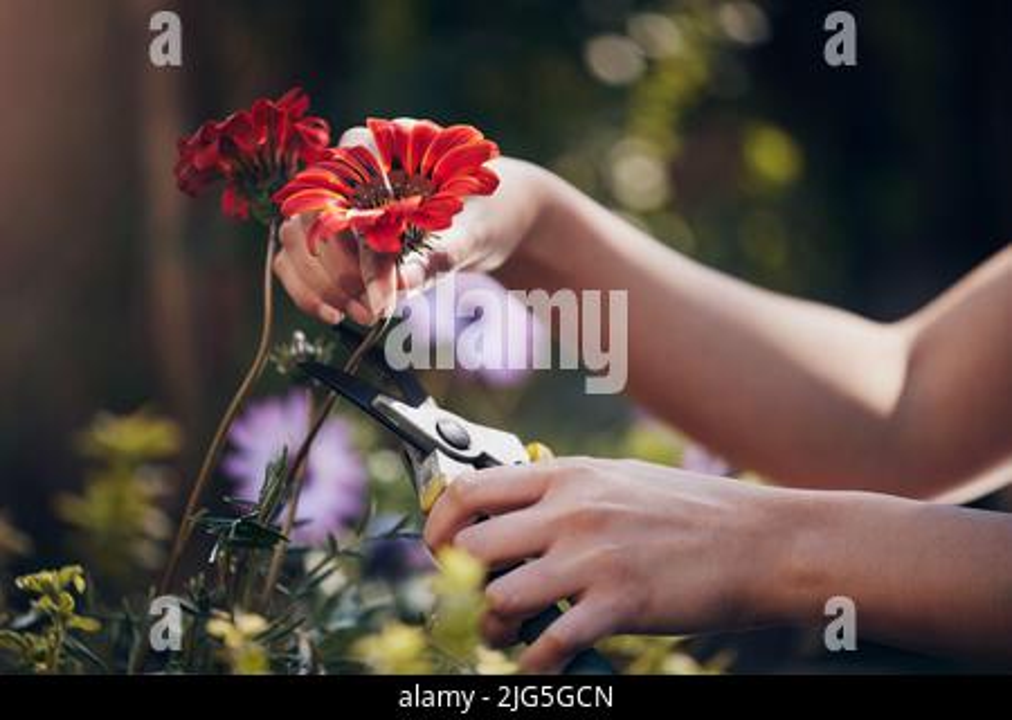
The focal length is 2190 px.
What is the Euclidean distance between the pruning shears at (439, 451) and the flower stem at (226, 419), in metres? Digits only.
0.102
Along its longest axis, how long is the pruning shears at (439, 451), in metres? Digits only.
0.186
